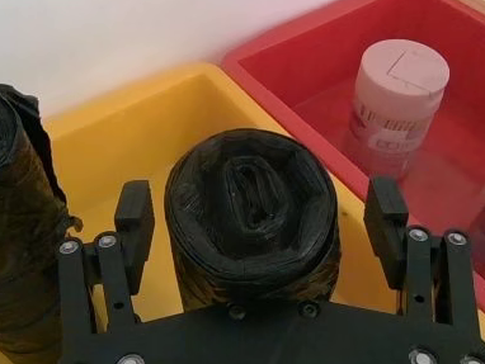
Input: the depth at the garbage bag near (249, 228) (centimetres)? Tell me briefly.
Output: About 13.3cm.
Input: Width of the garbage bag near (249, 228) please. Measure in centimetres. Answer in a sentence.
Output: It measures about 4.8cm.
